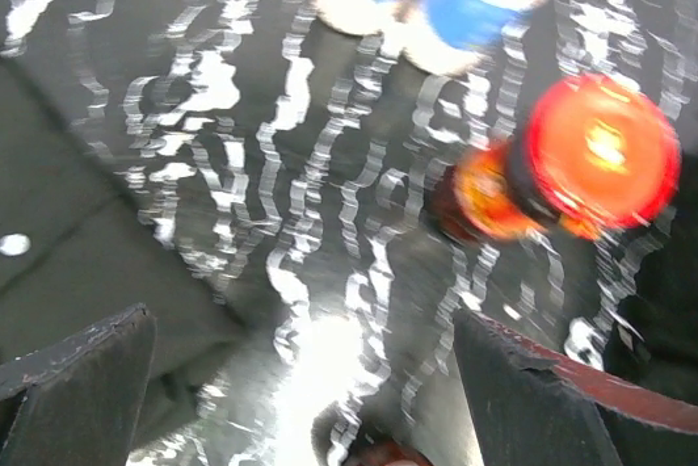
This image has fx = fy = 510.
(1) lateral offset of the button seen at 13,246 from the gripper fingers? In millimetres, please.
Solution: Left by 164 millimeters
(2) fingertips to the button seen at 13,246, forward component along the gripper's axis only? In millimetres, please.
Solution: 101 millimeters
